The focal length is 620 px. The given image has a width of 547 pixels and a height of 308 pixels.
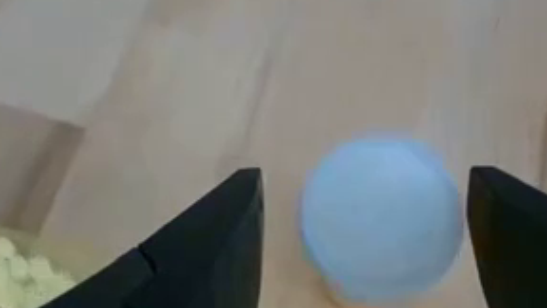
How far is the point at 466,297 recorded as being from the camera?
152mm

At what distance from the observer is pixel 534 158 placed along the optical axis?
161 millimetres

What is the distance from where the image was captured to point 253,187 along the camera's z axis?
0.320 feet

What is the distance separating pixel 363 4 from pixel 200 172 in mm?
69

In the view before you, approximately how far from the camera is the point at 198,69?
178mm

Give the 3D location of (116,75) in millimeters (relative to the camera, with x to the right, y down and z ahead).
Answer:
(-45, -23, 180)

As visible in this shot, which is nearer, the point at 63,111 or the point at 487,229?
the point at 487,229

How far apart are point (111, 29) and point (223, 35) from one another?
3.4 cm

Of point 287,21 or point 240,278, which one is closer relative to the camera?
point 240,278

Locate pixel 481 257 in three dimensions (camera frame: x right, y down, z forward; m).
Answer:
(0.034, 0.017, 0.100)

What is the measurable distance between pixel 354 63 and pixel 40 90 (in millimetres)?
90

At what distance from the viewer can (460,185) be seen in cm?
16.0

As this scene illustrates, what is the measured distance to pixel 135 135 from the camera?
173 millimetres

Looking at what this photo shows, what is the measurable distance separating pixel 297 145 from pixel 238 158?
16 millimetres

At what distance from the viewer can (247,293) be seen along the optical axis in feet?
0.299

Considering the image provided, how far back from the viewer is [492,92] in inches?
6.61
